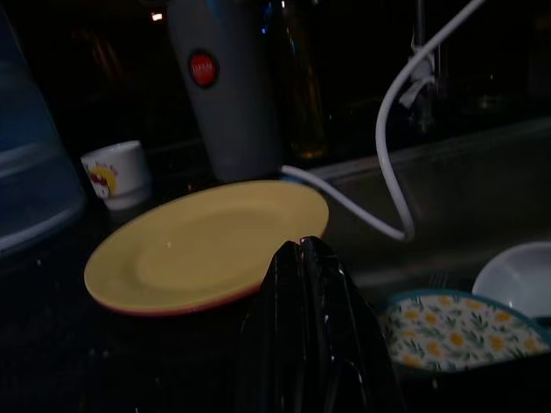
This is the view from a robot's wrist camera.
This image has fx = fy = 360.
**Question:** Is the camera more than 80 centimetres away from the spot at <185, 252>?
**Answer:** No.

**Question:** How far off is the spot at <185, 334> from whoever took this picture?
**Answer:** 23.7 centimetres.

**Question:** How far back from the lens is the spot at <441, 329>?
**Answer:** 46.6 centimetres.

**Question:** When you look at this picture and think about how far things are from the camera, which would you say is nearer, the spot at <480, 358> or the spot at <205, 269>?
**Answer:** The spot at <205, 269>.

